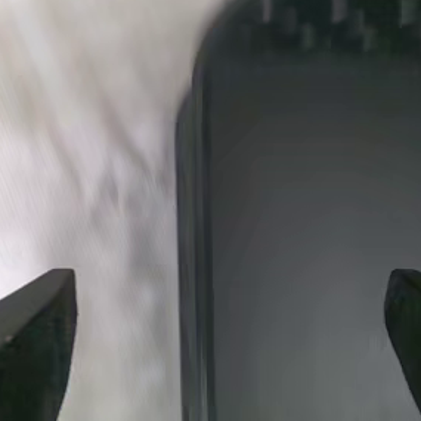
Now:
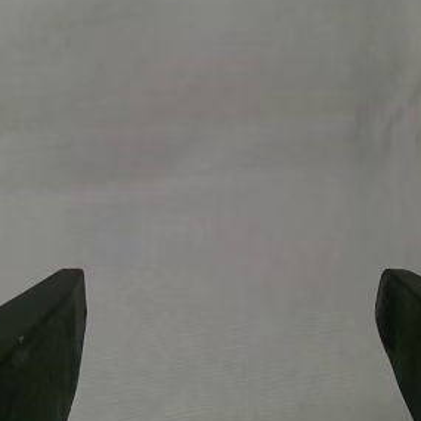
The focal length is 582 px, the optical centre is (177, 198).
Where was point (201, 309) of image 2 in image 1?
out of view
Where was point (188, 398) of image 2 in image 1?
out of view
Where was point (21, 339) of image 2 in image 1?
on the gripper
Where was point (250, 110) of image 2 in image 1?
out of view
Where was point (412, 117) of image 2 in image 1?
out of view
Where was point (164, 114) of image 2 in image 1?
out of view
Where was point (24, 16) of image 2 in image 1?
out of view
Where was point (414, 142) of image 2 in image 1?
out of view
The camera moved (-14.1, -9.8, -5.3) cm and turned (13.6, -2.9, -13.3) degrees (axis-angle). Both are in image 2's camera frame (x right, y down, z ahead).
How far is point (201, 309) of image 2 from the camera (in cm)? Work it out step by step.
Match in image 1: out of view, so can't triangulate
Estimated depth ~ 22.1 cm
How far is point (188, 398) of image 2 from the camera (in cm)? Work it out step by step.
Match in image 1: out of view, so can't triangulate
Estimated depth ~ 21.4 cm
